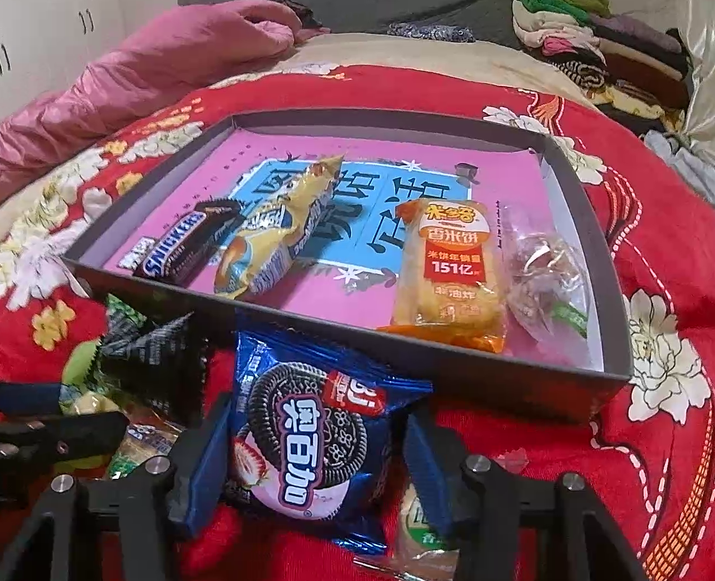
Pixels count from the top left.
The spot at (x=465, y=211) has a depth from the camera of 16 cm.
From where the picture was taken, the spot at (x=253, y=569) is about 8 cm away.
The z-distance from the camera to the spot at (x=449, y=408) is 12 cm.
The picture puts the spot at (x=529, y=265) at a depth of 12 cm.
